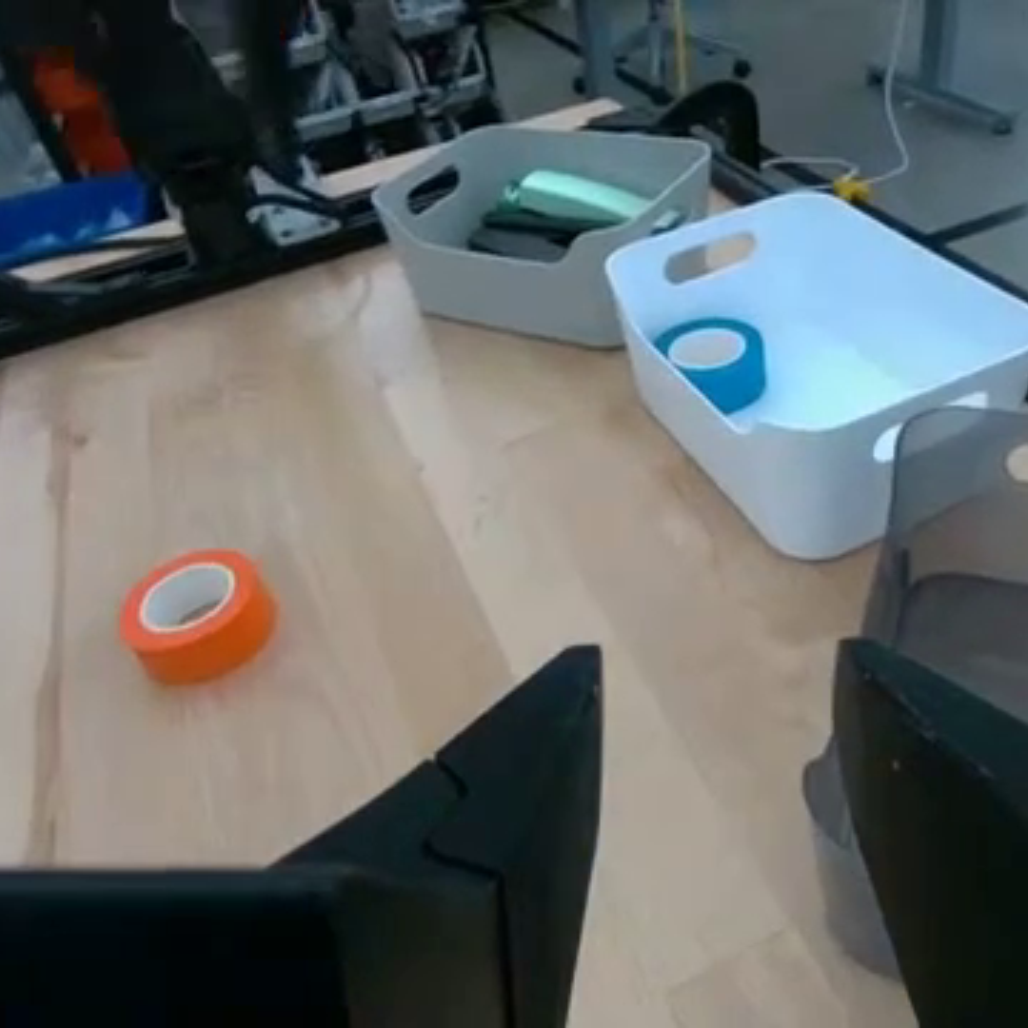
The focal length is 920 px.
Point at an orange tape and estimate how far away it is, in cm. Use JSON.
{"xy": [201, 603], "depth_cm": 43.5}
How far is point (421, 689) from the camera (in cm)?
39.1
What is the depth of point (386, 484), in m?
0.50
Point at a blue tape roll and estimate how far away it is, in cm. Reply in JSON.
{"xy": [709, 346], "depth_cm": 50.5}
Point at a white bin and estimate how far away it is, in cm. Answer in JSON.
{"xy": [898, 341], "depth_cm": 49.6}
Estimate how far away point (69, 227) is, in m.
2.20
